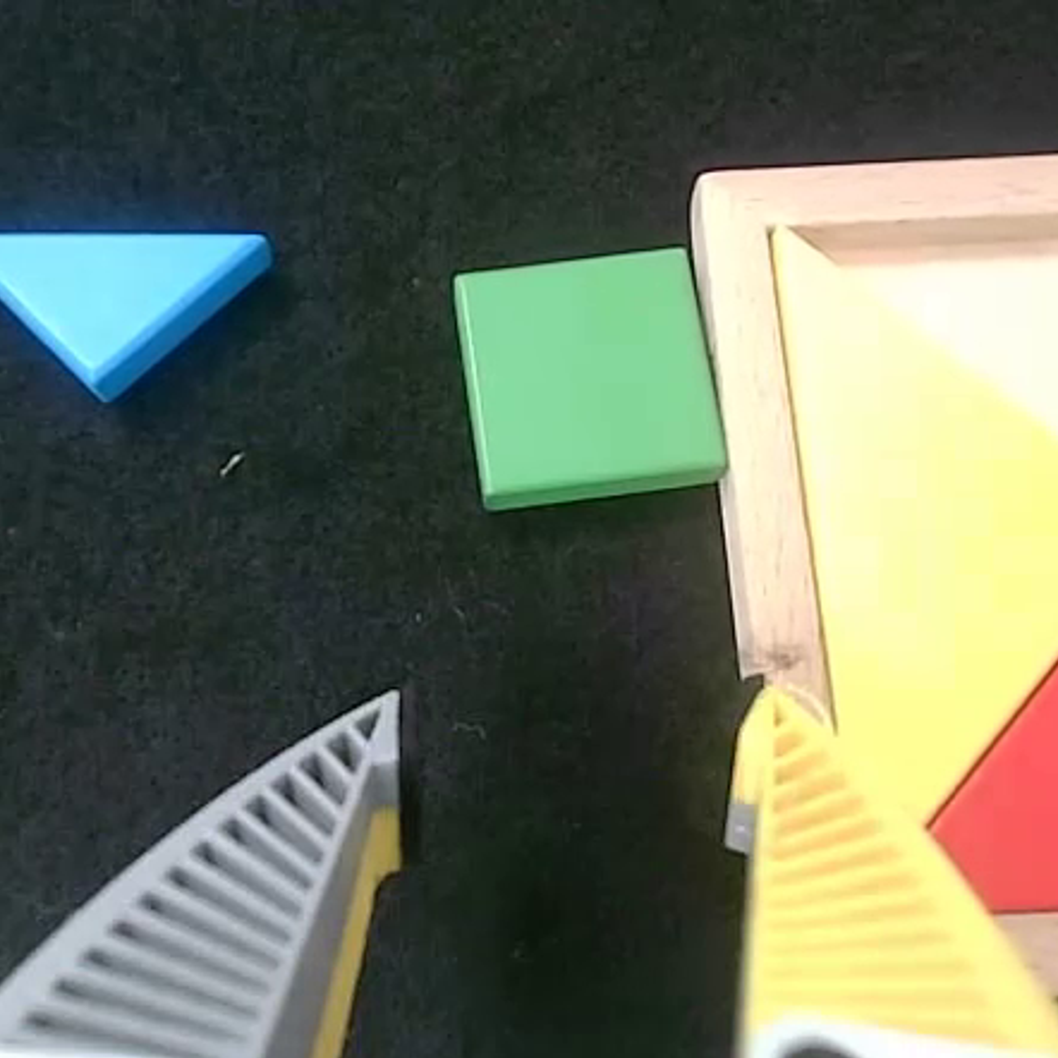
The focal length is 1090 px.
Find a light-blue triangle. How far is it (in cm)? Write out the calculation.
Position in the image: (108, 293)
Edges: (107, 233), (107, 400)
Apparent span = 400 − 233 = 167 px
Real span ≈ 2.5 cm
Distance from the camera = focal length × real span ÷ apparent span = 1090 × 2.5 ÷ 167 = 16.3 cm
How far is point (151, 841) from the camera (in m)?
0.148
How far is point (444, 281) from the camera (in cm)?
16.8
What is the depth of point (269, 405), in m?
0.163
